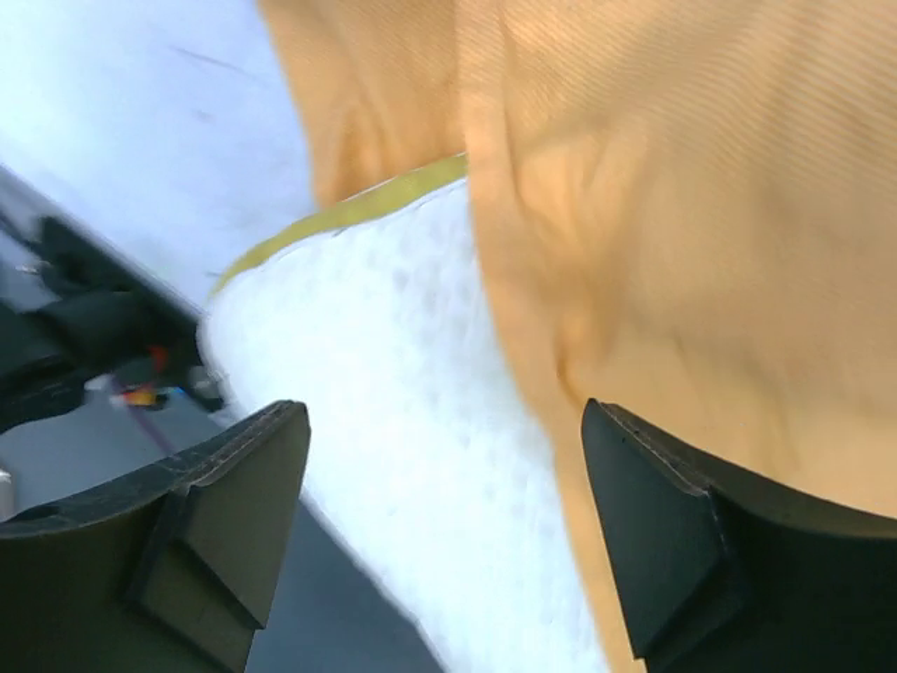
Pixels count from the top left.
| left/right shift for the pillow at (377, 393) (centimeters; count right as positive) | -3 |
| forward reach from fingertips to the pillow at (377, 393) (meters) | 0.06 |
